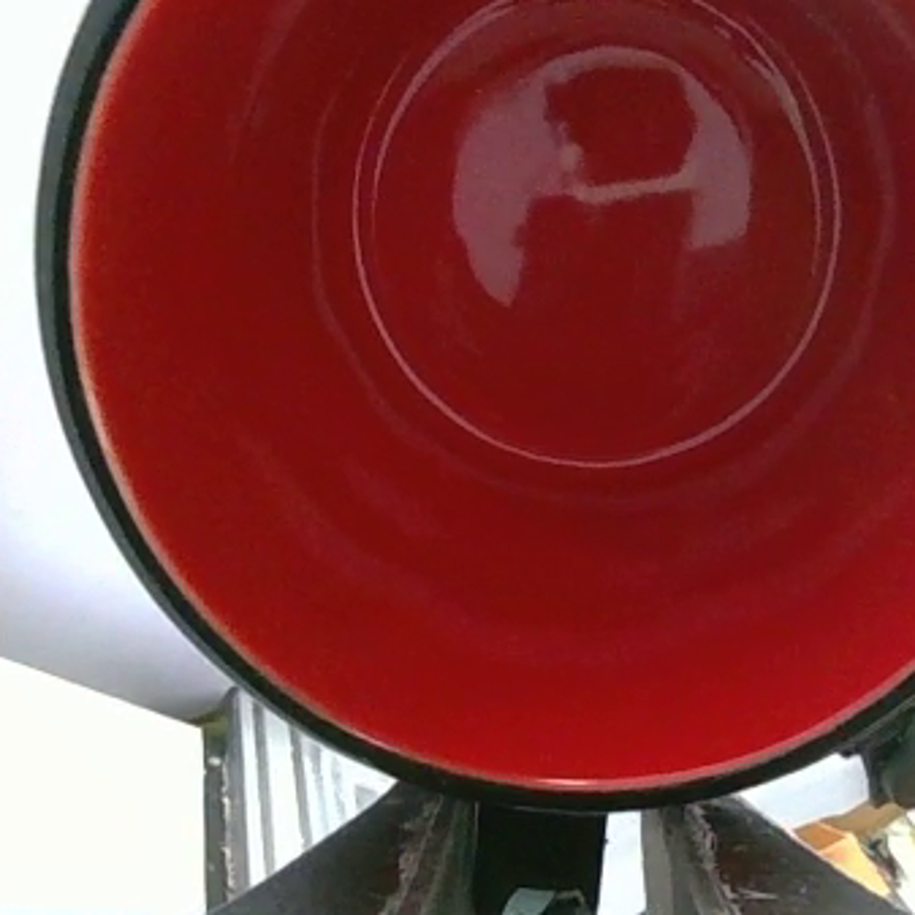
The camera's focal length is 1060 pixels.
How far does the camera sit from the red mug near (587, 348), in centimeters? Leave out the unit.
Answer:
13.4
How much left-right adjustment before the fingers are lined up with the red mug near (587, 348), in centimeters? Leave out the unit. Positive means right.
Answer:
0.3
